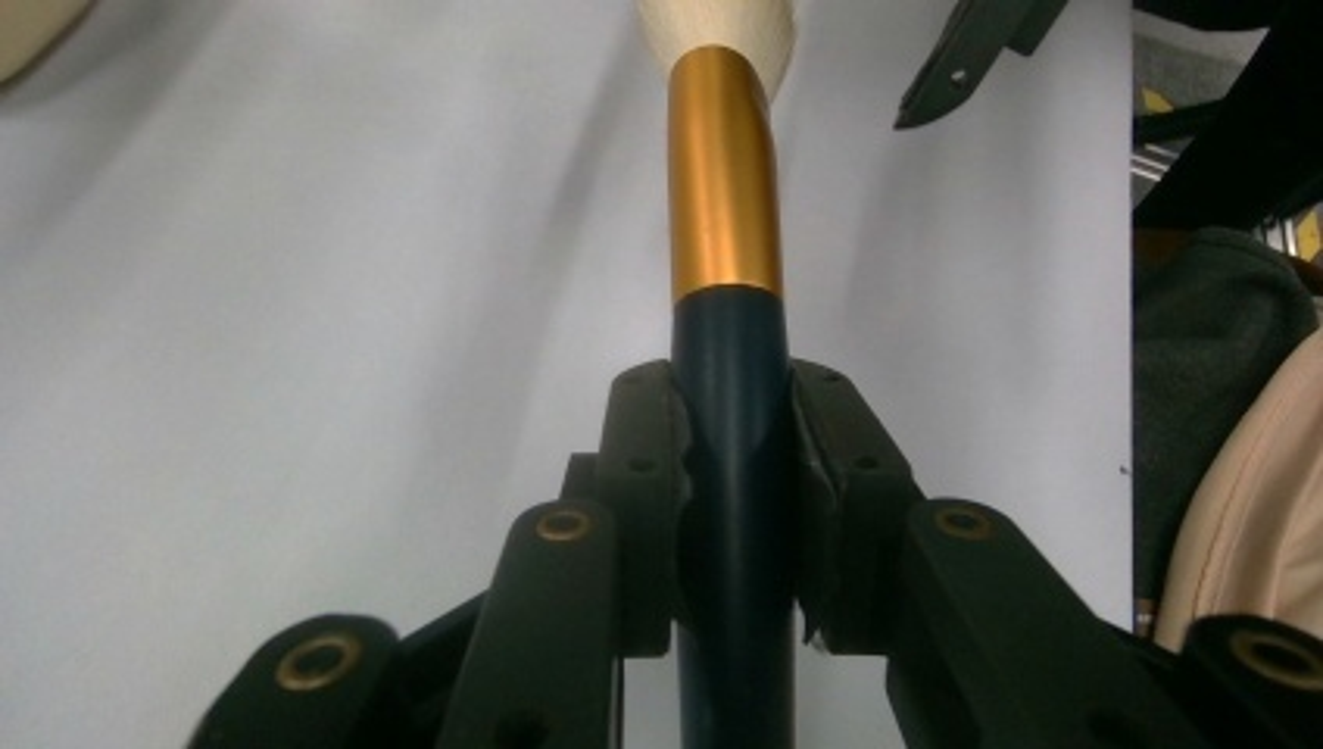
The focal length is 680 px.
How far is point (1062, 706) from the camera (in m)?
0.046
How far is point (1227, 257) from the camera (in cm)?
25.3
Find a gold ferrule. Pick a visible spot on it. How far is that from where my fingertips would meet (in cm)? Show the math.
Where the fingertips would meet: pixel (720, 419), depth ≈ 11.4 cm
Gold ferrule: pixel (722, 157), depth ≈ 9.4 cm
Ahead = object depth - fingertip depth = 9.4 - 11.4 = -2.0 cm
Right of the fingertips ≈ -0.1 cm
Down from the fingertips ≈ -3.8 cm
Distance = √(ahead² + right² + down²) = √((-2.0)² + (-0.1)² + (-3.8)²) = 4.3 cm
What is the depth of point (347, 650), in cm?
5.7
